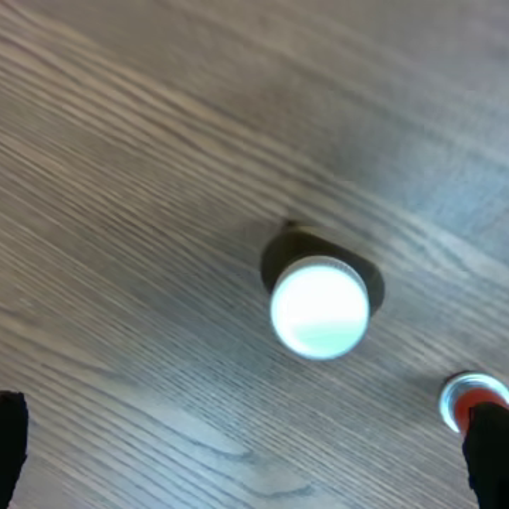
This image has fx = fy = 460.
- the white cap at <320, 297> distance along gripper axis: 5.3 centimetres.
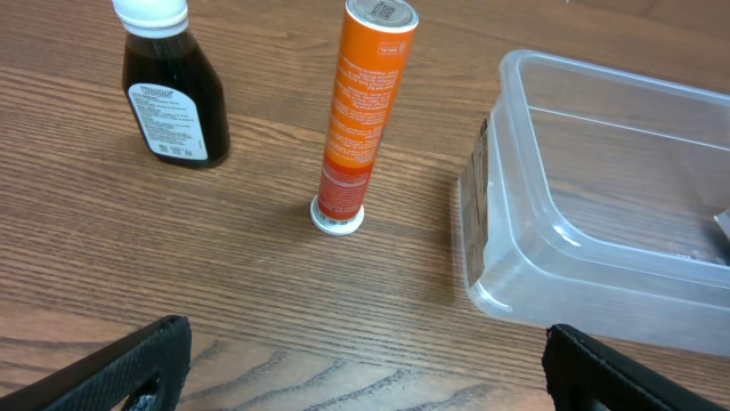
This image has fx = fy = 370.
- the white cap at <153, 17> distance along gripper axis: 11.2 centimetres.
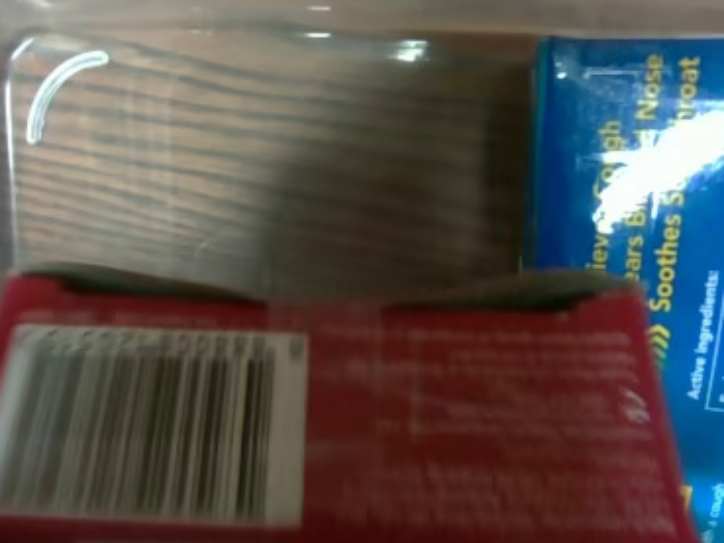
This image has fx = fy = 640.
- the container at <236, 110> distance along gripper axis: 8.0 centimetres.
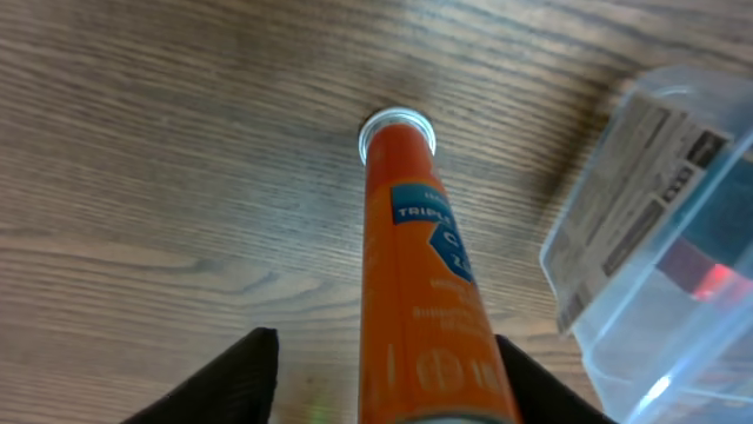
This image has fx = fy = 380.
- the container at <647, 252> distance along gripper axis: 3.3 centimetres.
